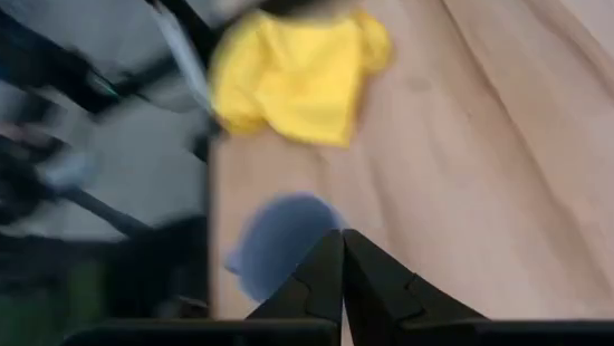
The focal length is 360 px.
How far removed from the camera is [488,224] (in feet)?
0.99

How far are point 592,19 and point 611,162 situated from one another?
16.1cm

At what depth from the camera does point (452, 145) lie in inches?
13.84

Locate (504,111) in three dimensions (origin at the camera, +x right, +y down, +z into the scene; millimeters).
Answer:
(190, -59, 345)

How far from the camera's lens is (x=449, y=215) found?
0.32 metres

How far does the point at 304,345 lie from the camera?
3.5cm

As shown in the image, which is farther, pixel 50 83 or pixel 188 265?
pixel 50 83

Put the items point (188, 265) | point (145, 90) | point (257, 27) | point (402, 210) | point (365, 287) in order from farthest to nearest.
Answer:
point (145, 90)
point (257, 27)
point (188, 265)
point (402, 210)
point (365, 287)

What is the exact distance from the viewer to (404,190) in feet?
1.16

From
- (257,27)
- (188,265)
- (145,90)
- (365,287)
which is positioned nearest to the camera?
(365,287)

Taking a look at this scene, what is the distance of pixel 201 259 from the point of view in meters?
0.42

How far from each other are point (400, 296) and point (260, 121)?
0.44 meters

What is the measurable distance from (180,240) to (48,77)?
458 millimetres

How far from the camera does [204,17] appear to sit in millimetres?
609

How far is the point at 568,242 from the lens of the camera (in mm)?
269

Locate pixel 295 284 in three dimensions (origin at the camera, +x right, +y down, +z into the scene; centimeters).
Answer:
(-0.2, 2.2, 7.0)

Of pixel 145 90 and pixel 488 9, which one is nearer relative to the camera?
pixel 488 9

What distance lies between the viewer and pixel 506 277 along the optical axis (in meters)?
0.28

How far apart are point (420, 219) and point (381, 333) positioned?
0.28 metres

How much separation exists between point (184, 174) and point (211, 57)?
219 mm

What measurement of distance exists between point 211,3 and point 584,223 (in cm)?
61.7

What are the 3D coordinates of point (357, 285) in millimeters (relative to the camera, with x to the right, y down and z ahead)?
(12, 26, 82)

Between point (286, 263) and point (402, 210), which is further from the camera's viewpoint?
point (402, 210)
